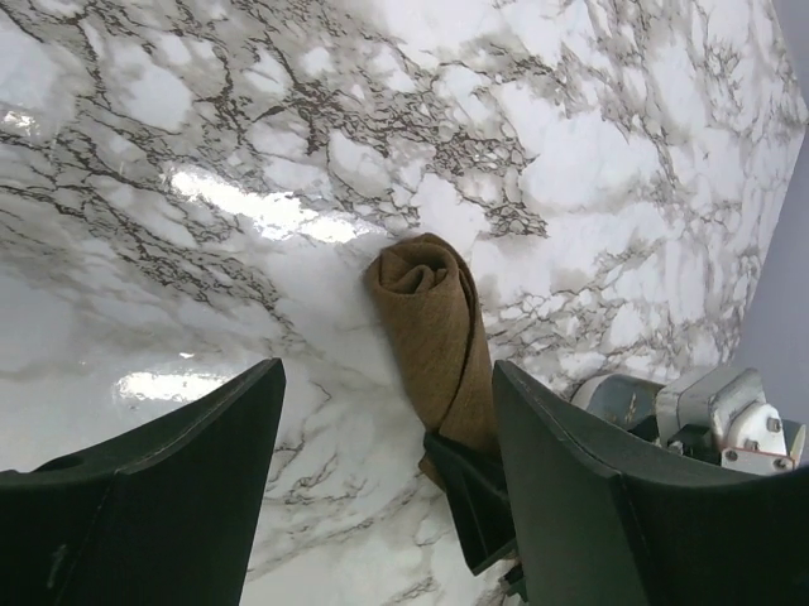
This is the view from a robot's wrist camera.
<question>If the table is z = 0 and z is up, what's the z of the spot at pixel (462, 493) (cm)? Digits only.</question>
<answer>4.0</answer>
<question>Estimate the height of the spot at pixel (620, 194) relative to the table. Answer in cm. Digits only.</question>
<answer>0.0</answer>
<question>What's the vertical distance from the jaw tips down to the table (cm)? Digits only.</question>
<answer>9.5</answer>
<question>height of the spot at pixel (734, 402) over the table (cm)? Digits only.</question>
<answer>15.8</answer>
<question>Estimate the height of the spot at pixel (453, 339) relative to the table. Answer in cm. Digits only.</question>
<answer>3.7</answer>
